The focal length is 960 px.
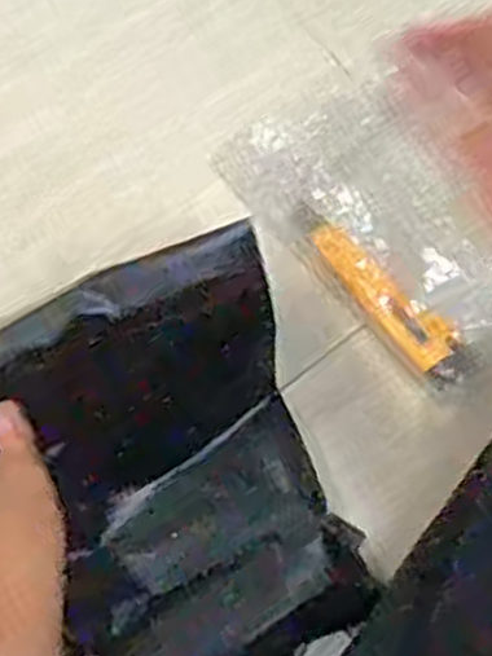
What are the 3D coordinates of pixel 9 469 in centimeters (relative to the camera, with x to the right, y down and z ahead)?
(-12.6, 7.4, 52.2)

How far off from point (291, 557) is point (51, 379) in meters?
0.190

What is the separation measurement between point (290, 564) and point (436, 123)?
0.957 feet

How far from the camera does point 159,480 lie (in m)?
0.631

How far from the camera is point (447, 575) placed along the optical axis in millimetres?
595

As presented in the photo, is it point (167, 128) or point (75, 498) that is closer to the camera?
point (75, 498)

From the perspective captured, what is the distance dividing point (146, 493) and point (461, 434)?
21.9cm

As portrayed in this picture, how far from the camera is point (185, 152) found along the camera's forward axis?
0.724m

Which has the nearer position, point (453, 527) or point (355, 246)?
point (453, 527)

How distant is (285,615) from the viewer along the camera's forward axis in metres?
0.638

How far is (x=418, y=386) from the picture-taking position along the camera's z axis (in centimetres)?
69.2

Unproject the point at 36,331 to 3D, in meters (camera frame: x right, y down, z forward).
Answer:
(-0.127, 0.002, 0.586)

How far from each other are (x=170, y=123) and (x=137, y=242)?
0.327 feet

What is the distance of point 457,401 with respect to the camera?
26.99 inches

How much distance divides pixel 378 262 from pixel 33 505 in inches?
11.92

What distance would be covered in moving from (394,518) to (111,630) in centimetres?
20.0

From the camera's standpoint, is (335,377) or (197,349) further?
(335,377)

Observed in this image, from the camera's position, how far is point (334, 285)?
2.299 feet

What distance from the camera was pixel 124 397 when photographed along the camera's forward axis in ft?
2.014

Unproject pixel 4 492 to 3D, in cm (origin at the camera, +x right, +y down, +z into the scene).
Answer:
(-12.7, 8.5, 51.4)

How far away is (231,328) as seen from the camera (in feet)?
2.011
